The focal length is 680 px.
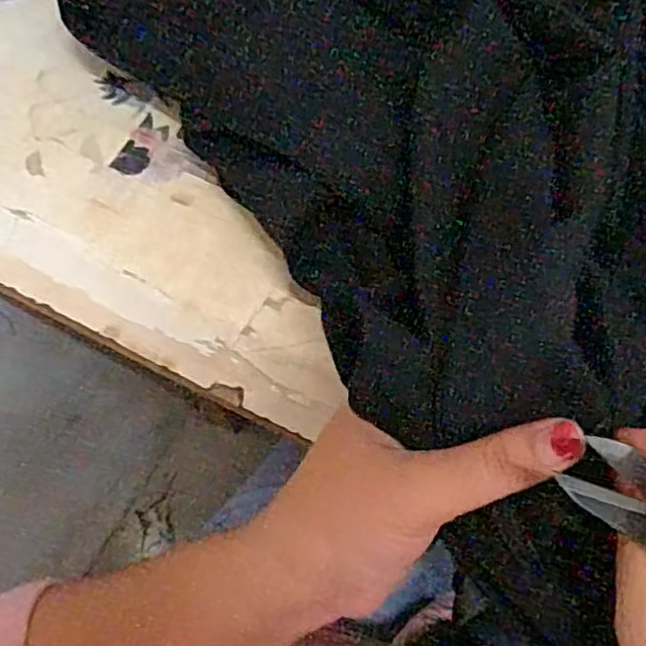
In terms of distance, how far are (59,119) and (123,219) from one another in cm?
7.4

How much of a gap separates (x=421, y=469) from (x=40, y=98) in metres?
0.306

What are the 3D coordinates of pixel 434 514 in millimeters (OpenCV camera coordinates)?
(37, 63, 217)

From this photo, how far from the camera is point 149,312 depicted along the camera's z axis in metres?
0.343

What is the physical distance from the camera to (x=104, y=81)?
39.9cm

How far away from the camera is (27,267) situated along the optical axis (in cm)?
35.6

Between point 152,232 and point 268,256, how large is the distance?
0.200 feet

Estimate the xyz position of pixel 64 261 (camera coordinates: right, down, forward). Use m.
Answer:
(-0.129, -0.030, 0.358)

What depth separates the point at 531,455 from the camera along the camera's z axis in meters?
0.210

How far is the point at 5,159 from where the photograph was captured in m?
0.380

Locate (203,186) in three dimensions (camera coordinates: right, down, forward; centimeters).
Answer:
(-6.2, -7.1, 37.1)

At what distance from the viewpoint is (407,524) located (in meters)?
0.218

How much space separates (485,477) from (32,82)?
0.334 m

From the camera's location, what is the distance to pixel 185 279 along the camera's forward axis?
349 millimetres

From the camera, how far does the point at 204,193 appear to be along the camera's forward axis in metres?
0.369

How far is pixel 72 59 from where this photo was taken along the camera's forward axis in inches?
15.93

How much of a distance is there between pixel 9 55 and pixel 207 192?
0.471 feet

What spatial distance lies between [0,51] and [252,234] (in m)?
0.184
